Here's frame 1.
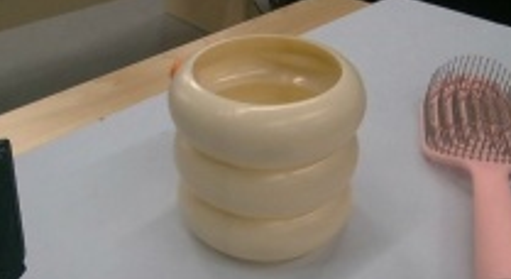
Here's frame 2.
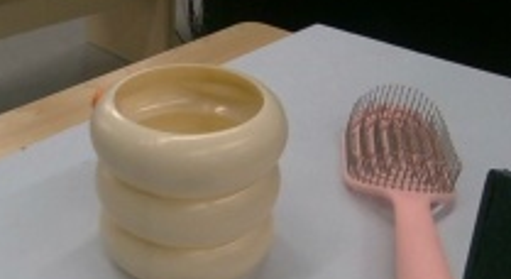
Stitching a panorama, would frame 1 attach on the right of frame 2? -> No
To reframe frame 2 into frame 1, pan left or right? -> Left
